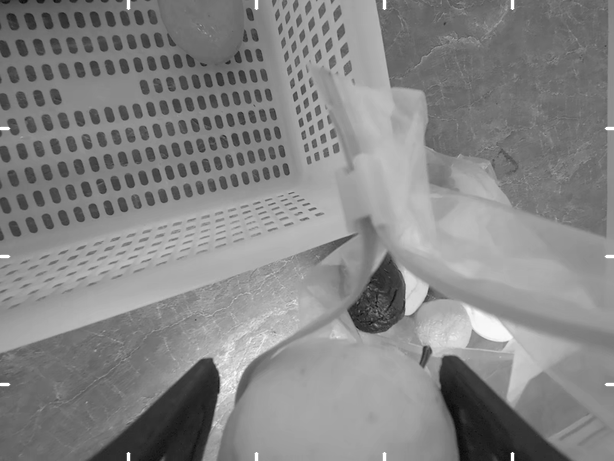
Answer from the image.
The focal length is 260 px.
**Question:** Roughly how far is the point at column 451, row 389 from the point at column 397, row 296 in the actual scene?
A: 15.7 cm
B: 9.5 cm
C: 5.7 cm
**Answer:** A

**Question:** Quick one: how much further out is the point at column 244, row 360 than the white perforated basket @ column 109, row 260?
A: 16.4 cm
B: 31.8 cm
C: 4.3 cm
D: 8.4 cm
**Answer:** D

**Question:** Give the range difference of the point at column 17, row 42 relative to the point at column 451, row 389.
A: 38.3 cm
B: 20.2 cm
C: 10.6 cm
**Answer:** C

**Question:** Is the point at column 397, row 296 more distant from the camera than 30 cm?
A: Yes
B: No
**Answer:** B

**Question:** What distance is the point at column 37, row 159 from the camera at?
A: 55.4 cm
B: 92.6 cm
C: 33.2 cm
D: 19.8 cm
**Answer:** D

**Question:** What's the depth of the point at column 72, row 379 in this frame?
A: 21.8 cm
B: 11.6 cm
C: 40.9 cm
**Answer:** A

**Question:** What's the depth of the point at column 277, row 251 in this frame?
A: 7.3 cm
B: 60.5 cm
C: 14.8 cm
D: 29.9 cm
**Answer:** C

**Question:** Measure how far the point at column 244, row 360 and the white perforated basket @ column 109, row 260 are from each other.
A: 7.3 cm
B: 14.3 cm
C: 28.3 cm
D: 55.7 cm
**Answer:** B

